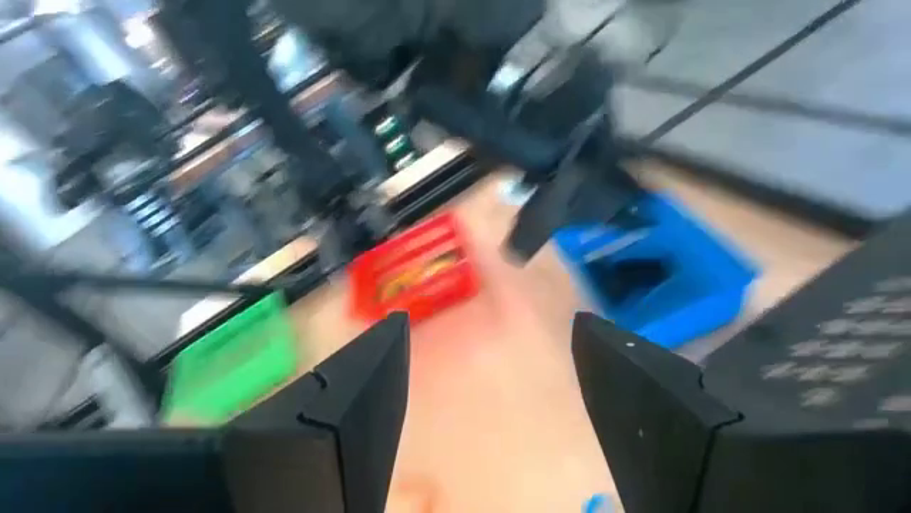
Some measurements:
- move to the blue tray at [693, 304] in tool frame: Right by 168 mm / down by 100 mm / forward by 212 mm
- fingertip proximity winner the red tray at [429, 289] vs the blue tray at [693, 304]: The blue tray
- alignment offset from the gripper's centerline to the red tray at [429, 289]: Left by 39 mm / down by 163 mm
